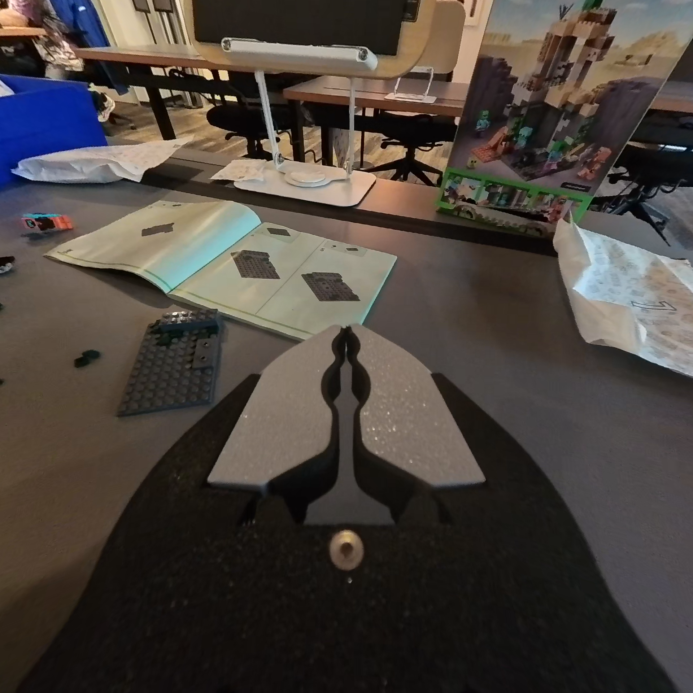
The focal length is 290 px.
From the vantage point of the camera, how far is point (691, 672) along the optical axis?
0.14 m

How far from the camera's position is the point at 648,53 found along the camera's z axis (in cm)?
28.9

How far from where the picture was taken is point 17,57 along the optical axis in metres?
2.35

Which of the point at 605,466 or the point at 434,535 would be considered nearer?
the point at 434,535

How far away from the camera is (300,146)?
1.87 m

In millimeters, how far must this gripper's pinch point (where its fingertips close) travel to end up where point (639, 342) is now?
238

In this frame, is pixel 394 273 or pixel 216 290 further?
pixel 394 273

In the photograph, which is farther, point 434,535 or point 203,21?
point 203,21

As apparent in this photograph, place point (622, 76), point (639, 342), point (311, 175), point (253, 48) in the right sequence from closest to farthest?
point (639, 342)
point (622, 76)
point (253, 48)
point (311, 175)

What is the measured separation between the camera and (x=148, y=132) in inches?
126.12

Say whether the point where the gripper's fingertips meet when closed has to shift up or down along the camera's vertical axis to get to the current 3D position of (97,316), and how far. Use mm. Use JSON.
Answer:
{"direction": "up", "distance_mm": 21}

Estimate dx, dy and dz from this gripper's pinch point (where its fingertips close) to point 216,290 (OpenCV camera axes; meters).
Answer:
(-0.137, -0.050, 0.161)

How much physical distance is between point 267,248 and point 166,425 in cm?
23.8

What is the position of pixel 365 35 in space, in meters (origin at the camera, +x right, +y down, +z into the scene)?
(0.024, -0.397, 0.371)

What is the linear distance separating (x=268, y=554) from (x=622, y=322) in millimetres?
312

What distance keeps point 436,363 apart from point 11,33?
12.503 ft

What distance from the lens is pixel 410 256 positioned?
0.37 meters

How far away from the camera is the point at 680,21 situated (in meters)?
0.27

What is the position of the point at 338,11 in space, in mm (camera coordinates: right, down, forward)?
(-10, -422, 366)

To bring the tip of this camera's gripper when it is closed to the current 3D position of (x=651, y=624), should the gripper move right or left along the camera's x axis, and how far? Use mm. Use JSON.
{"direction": "right", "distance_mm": 152}

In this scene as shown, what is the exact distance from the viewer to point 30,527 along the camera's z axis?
16.4 centimetres

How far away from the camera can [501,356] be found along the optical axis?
0.859 ft

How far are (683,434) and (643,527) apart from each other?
9.4 centimetres

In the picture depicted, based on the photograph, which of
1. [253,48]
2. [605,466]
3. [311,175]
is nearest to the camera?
[605,466]

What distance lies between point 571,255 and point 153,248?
47.0 centimetres

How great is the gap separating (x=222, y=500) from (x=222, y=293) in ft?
0.91

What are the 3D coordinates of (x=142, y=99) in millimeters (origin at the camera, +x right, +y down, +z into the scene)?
(-2818, -3405, 4007)
